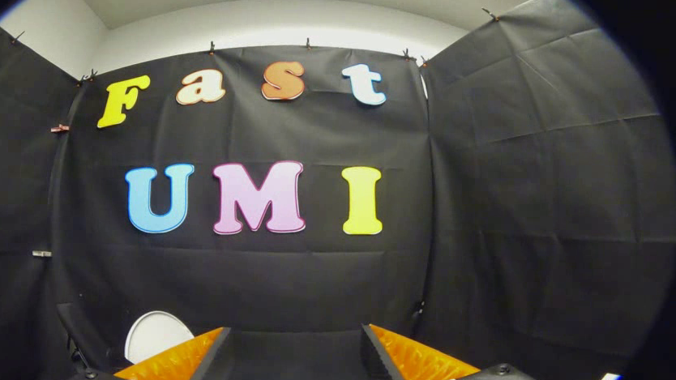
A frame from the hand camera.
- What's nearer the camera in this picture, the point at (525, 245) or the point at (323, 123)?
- The point at (525, 245)
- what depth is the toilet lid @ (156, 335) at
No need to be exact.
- 40 centimeters
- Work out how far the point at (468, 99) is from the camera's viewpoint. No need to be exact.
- 101 centimeters
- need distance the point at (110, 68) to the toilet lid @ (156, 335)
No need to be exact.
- 168 centimeters
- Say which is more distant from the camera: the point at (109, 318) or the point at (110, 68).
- The point at (110, 68)
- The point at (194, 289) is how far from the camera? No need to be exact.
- 84 centimeters
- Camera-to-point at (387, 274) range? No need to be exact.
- 102 centimeters
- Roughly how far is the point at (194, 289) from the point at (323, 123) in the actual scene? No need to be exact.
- 94 centimeters
